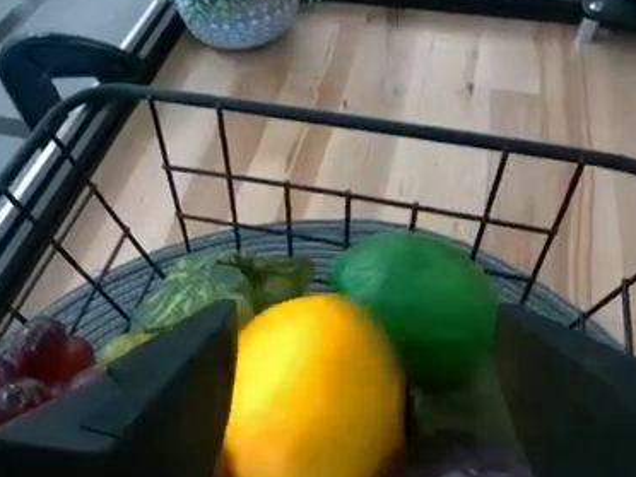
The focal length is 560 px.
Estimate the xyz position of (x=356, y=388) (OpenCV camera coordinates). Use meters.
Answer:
(0.011, 0.041, 0.152)

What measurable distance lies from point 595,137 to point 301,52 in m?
0.22

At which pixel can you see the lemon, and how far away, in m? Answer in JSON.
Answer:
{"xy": [310, 407], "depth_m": 0.146}

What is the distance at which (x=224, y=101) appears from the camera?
0.20 m

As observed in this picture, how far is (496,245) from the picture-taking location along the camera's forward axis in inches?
12.11

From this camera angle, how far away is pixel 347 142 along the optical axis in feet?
1.17

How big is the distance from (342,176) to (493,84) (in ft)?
0.45

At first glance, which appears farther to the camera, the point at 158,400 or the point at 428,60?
the point at 428,60

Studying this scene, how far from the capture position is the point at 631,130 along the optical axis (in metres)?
0.35

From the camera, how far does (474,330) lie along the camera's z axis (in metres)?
0.18

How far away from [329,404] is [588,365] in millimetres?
83

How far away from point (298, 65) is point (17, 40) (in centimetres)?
19.0

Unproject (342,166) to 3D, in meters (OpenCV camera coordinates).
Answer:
(0.016, -0.045, 0.344)

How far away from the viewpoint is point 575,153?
178mm

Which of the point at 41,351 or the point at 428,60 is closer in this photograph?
the point at 41,351

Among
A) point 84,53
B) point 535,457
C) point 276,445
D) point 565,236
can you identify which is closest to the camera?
point 535,457

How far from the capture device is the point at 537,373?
0.292 ft

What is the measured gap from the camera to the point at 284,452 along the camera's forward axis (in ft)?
0.47
